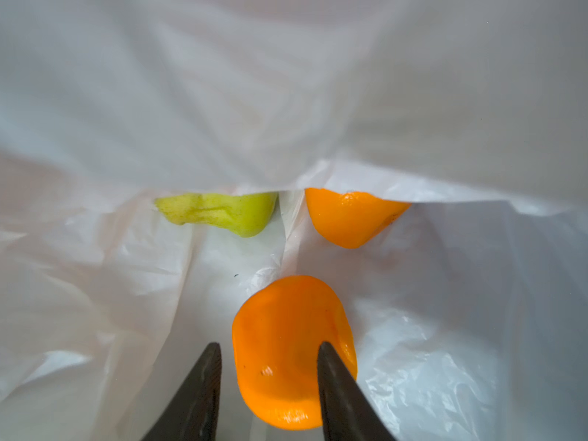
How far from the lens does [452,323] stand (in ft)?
0.556

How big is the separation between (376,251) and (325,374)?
119 millimetres

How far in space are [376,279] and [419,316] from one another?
0.108ft

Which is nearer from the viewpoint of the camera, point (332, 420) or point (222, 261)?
point (332, 420)

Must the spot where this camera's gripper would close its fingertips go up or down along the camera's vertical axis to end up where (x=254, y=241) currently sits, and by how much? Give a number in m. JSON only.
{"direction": "up", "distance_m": 0.031}

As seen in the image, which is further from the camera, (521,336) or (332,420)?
(521,336)

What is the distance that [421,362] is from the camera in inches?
6.62

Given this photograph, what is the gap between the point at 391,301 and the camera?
0.180 metres

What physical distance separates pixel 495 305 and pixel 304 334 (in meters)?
0.131

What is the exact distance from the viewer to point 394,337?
175mm

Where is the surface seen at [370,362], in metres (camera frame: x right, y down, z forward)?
(0.050, 0.089, 0.174)

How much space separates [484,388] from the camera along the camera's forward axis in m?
0.159

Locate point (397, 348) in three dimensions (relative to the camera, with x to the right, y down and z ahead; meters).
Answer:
(0.067, 0.078, 0.173)

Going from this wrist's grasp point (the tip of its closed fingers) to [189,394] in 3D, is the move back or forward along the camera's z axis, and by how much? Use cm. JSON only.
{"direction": "back", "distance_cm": 2.8}

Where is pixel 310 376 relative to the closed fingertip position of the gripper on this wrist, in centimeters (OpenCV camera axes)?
(1.7, 1.0, 0.6)

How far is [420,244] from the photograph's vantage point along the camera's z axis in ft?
0.604

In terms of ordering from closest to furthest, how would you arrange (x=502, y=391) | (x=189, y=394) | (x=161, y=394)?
(x=189, y=394) → (x=502, y=391) → (x=161, y=394)

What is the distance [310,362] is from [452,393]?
0.112 meters

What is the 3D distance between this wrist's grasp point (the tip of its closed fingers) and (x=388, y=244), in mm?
126

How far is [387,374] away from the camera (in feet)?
0.561

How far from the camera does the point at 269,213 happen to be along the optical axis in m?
0.193

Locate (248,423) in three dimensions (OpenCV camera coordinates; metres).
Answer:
(-0.035, 0.139, 0.183)

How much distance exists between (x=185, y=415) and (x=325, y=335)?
0.227 ft

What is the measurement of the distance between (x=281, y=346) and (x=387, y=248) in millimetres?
115

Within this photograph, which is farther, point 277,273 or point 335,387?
point 277,273

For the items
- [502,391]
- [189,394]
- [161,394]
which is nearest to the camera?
[189,394]

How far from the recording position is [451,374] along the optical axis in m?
0.164
